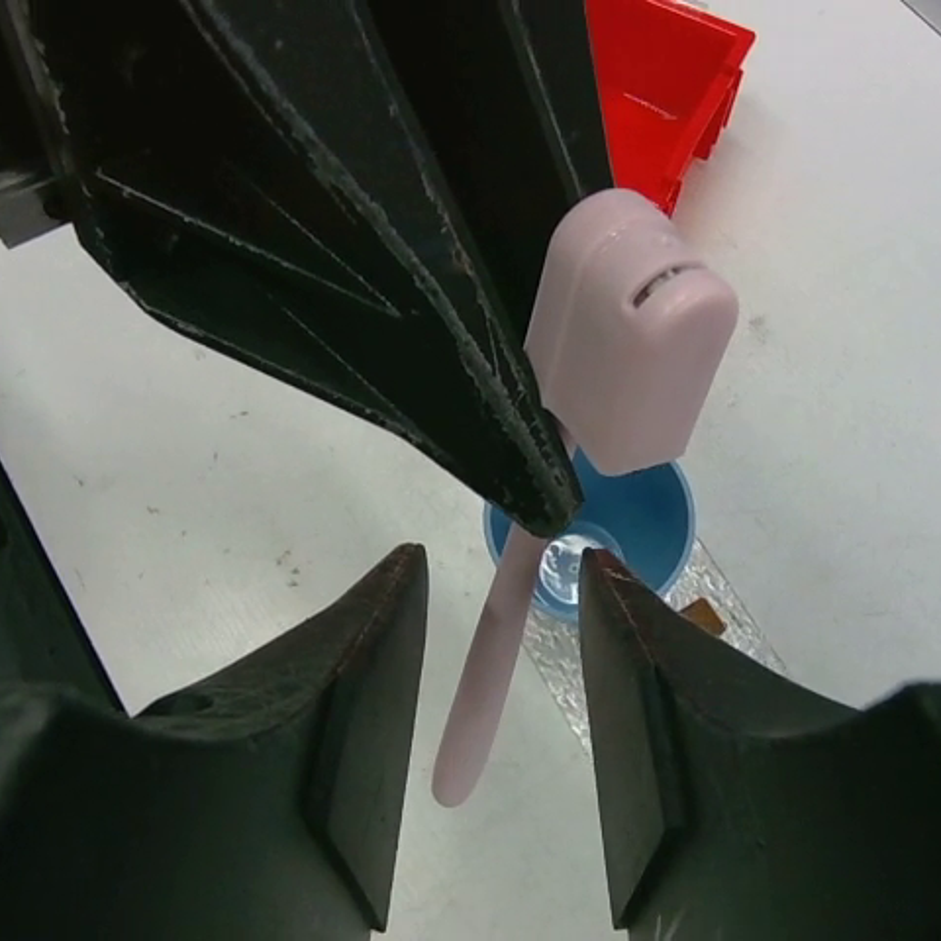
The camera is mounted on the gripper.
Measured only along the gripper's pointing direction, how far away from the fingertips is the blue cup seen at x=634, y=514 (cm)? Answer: 15.3 cm.
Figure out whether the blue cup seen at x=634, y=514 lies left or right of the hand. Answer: Right.
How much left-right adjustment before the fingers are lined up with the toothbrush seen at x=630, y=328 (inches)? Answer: 0.6 in to the right.
